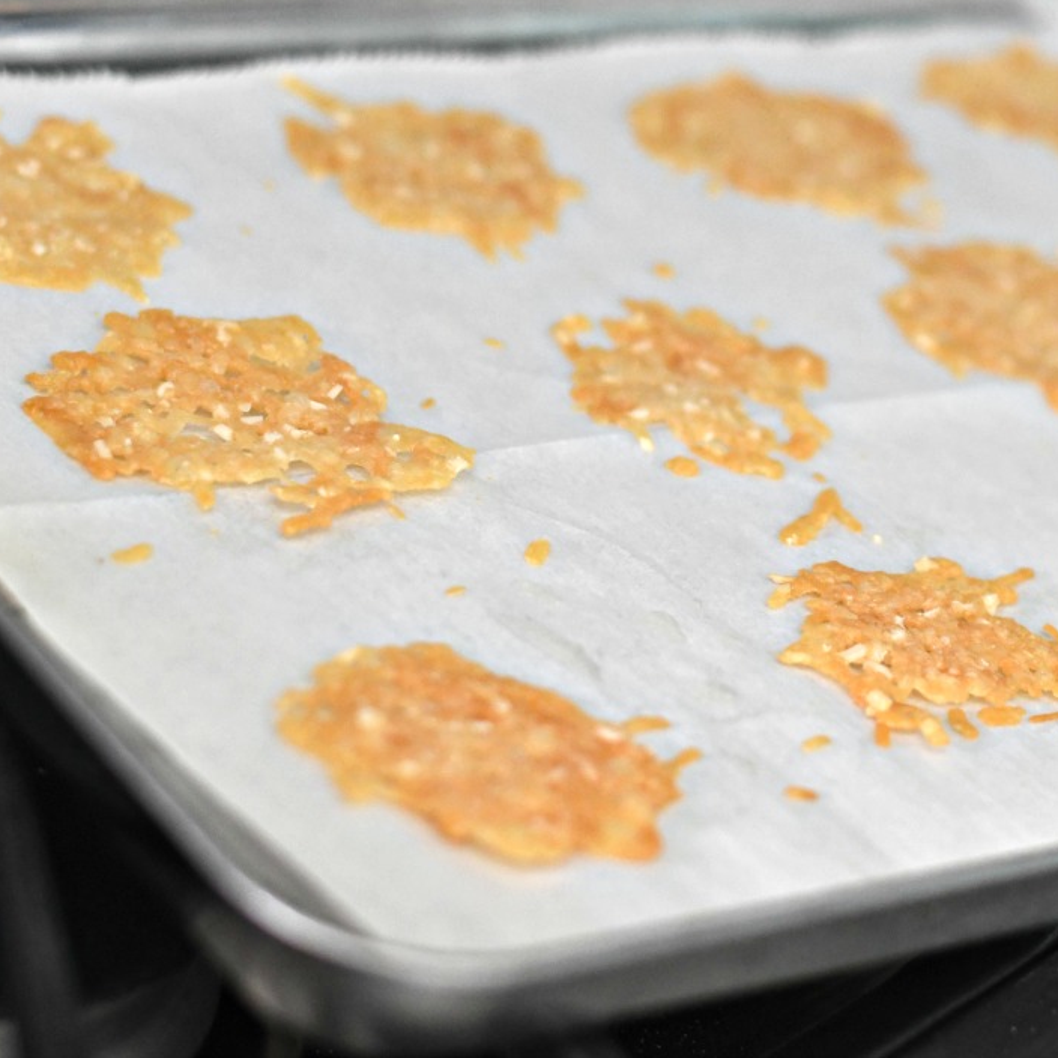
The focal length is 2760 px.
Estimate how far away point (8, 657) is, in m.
0.421
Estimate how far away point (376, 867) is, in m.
0.406
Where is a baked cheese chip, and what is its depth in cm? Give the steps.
Location: (233, 415)
Opposite edges: (32, 376), (471, 462)
Size in pixels = √((471 - 32)² + (462 - 376)²) = 447 px
True size ≈ 8.0 cm
Distance from the camera = focal length · true size / size in pixels = 2760 · 8.0 / 447 = 49.4 cm
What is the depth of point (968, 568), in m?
0.525
